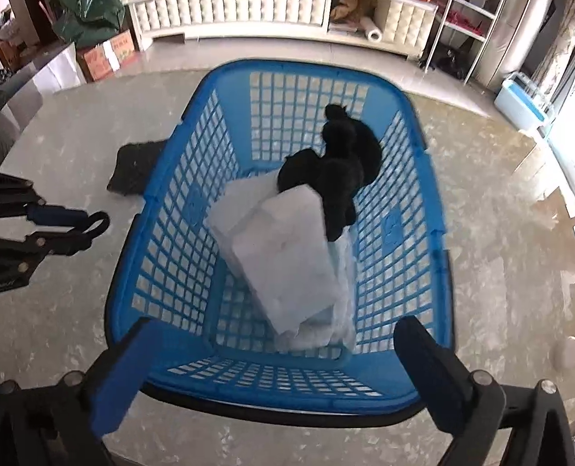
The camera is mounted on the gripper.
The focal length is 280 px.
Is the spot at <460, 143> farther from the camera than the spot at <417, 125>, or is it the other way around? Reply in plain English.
The spot at <460, 143>, it's more distant.
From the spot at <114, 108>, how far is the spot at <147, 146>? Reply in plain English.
Just about 0.155 meters.
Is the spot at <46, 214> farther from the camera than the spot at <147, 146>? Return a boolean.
false
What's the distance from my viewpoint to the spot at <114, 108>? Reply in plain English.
0.365 meters from the camera.
